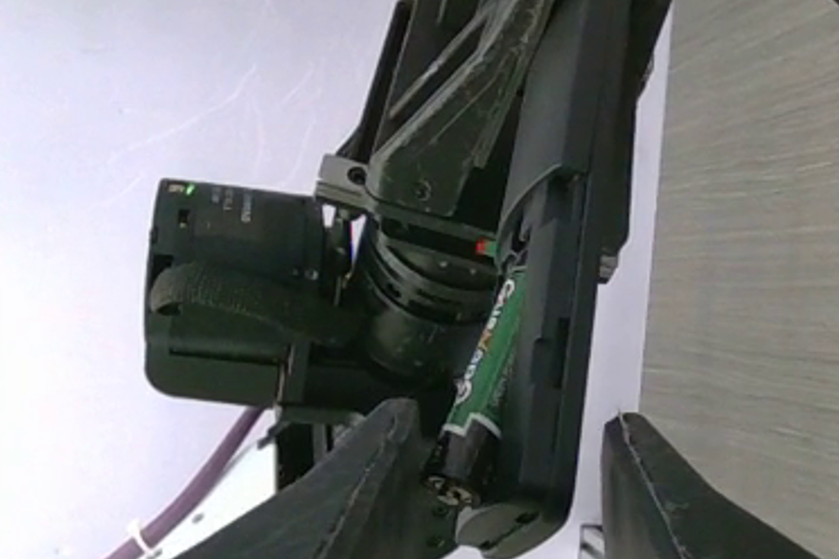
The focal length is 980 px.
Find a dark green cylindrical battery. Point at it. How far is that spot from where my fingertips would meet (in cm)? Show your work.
Where the fingertips would meet: at (510, 436), depth ≈ 14.9 cm
Dark green cylindrical battery: at (463, 463), depth ≈ 14.4 cm
Ahead = object depth − fingertip depth = 14.4 − 14.9 = -0.5 cm
Right of the fingertips ≈ -0.7 cm
Down from the fingertips ≈ 0.3 cm
Straight-line distance = √(ahead² + right² + down²) = √((-0.5)² + (-0.7)² + 0.3²) = 0.9 cm
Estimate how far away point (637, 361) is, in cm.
76.1
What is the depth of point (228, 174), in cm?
73.1
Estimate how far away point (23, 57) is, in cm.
68.8
